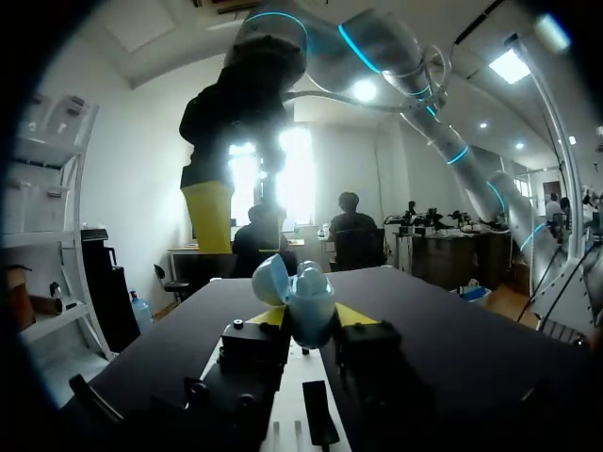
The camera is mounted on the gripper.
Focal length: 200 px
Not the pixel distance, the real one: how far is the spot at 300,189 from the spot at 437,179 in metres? 2.27m
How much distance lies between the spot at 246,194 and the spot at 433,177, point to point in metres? 2.97m
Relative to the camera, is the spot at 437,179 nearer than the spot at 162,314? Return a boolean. false
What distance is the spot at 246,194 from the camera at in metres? 2.73m
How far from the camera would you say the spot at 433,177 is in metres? 2.72m
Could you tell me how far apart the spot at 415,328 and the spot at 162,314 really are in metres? 2.52m
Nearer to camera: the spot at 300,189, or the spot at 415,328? the spot at 415,328
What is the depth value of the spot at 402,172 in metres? 2.74m
